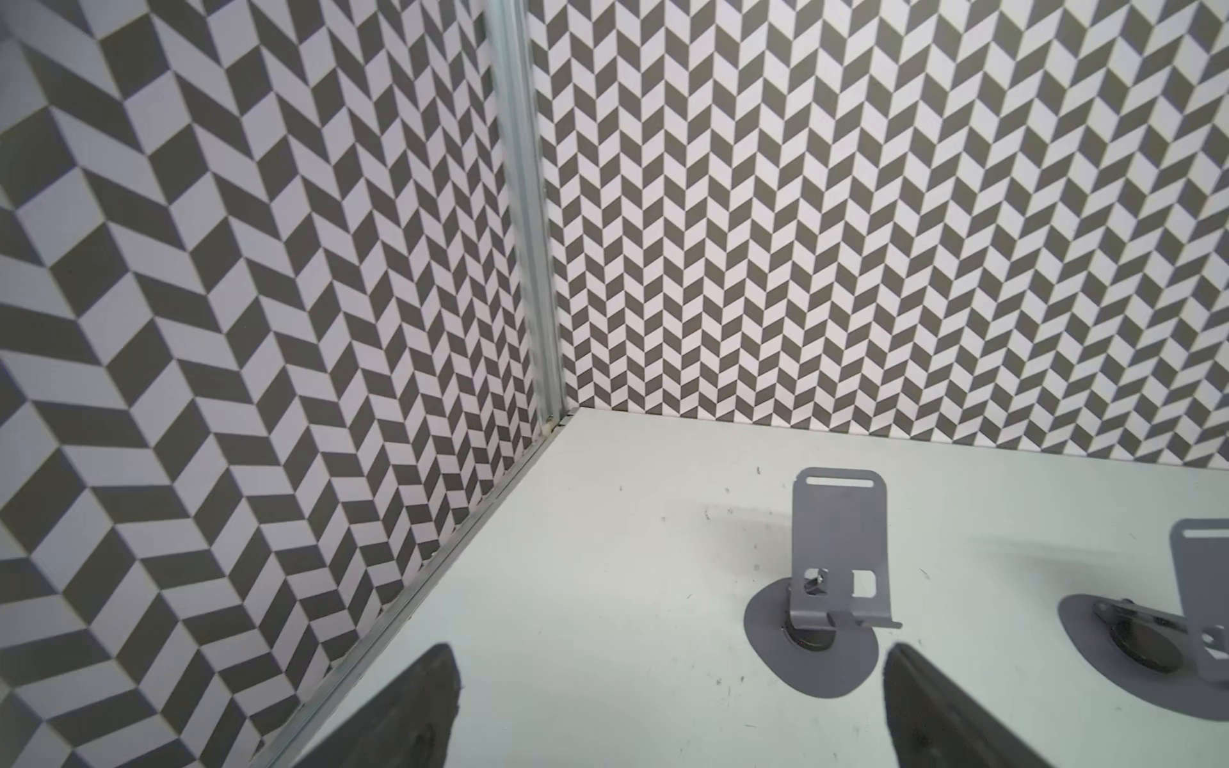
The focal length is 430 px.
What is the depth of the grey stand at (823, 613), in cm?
25.0
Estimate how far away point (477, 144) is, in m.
0.425
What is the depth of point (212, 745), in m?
0.240
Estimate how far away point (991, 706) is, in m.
0.251
